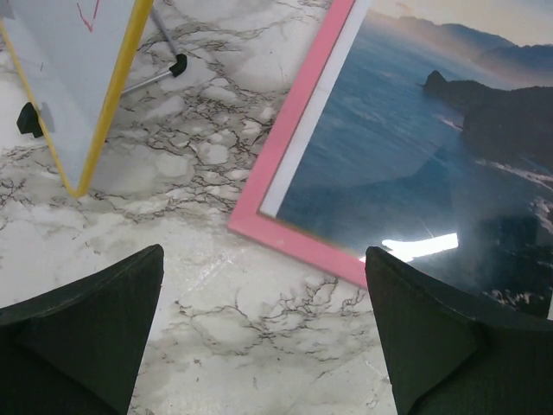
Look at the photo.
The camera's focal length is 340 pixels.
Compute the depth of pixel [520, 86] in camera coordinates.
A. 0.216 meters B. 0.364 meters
B. 0.364 meters
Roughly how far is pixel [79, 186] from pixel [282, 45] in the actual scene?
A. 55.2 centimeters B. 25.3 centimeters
B. 25.3 centimeters
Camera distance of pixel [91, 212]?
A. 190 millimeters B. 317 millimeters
B. 317 millimeters
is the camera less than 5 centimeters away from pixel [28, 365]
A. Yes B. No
B. No
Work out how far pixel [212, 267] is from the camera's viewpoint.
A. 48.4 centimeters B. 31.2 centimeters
B. 31.2 centimeters
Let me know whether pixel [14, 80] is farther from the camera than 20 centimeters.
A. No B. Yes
B. Yes
